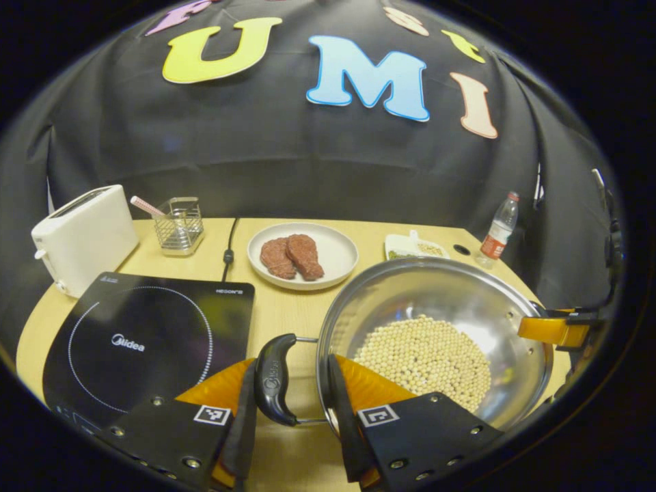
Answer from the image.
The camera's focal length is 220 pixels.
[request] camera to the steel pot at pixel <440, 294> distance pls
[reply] 10.7 in.
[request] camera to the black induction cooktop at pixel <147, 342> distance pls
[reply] 6.3 in.
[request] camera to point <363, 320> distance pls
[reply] 9.0 in.
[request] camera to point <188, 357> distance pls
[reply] 6.5 in.
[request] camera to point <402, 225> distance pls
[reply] 27.1 in.
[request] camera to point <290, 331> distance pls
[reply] 11.3 in.
